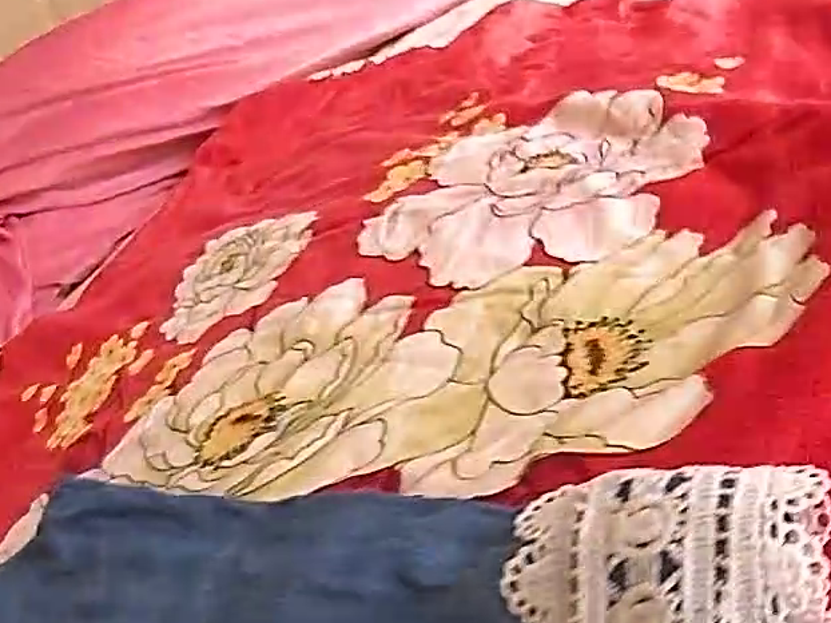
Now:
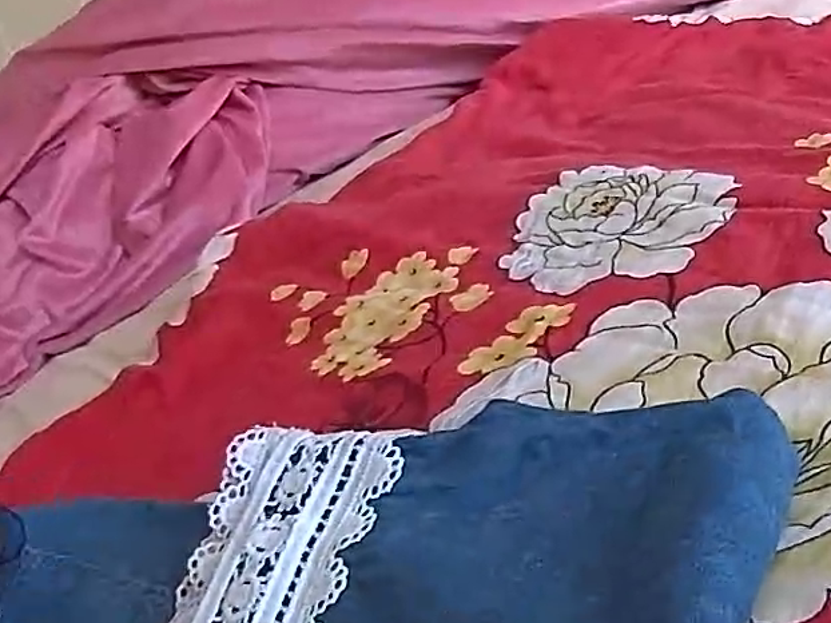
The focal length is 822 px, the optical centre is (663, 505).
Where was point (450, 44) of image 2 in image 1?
[164, 141]
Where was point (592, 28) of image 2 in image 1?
[276, 96]
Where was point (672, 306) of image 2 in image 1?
[253, 329]
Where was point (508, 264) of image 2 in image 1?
[165, 328]
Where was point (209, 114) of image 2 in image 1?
out of view
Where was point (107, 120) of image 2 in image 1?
out of view
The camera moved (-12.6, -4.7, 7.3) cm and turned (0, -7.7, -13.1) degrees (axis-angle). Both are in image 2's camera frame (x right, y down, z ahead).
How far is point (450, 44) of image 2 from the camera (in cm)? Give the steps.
In image 1: (164, 141)
Lens distortion: too large to triangulate
Depth ≈ 65.9 cm
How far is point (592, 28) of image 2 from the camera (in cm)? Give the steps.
In image 1: (276, 96)
Lens distortion: too large to triangulate
Depth ≈ 63.5 cm
